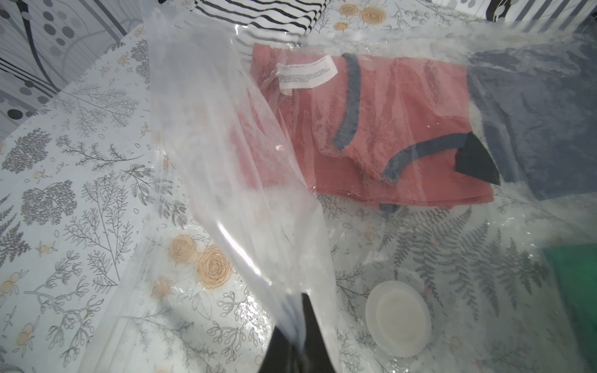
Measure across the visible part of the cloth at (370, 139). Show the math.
Real span ≈ 17.8 cm
Edges: (365, 204), (378, 58)
Span in the image = √((378 − 365)² + (204 − 58)²) = 147 px
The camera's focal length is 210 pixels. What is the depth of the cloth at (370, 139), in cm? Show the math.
Depth = focal length × real span / span in the image = 210 × 17.8 / 147 = 25.4 cm
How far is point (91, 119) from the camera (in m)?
0.285
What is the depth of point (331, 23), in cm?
32.8
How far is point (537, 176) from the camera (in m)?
0.227
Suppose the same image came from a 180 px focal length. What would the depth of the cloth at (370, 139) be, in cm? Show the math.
Depth = focal length × real span / span in the image = 180 × 17.8 / 147 = 21.8 cm
